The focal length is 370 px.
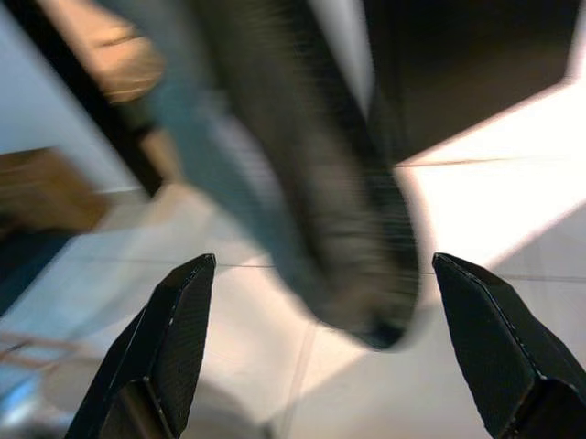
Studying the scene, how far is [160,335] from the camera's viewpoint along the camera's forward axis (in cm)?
7.6

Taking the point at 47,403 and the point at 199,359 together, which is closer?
the point at 199,359

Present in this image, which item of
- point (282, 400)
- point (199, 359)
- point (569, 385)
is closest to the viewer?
point (569, 385)

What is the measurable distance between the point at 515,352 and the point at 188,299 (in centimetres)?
7.3

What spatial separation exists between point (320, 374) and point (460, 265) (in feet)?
2.94

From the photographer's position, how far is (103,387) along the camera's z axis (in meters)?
0.07

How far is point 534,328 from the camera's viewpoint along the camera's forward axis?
0.249ft

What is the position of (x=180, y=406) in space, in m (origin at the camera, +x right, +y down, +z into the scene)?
(-0.025, 0.043, 0.080)

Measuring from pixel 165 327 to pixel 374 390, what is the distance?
89.1cm

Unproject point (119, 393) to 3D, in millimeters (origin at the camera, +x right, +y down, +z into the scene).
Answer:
(-31, 33, 65)

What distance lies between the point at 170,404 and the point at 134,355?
0.53 inches

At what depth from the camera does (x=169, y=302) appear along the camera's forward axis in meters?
0.08

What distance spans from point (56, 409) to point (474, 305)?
42.3cm

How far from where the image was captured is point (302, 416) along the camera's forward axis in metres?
0.86

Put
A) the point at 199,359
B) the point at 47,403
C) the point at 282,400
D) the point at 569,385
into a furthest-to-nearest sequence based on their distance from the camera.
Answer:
the point at 282,400, the point at 47,403, the point at 199,359, the point at 569,385

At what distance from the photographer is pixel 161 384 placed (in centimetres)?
7.1

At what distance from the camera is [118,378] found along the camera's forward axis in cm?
6.8

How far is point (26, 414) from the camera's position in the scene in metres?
0.35

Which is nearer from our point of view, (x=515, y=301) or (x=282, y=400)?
(x=515, y=301)

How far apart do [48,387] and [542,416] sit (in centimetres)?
43.5

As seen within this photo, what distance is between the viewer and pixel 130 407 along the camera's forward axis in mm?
66

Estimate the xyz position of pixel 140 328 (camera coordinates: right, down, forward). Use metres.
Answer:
(-0.033, 0.025, 0.078)

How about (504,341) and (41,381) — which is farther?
(41,381)
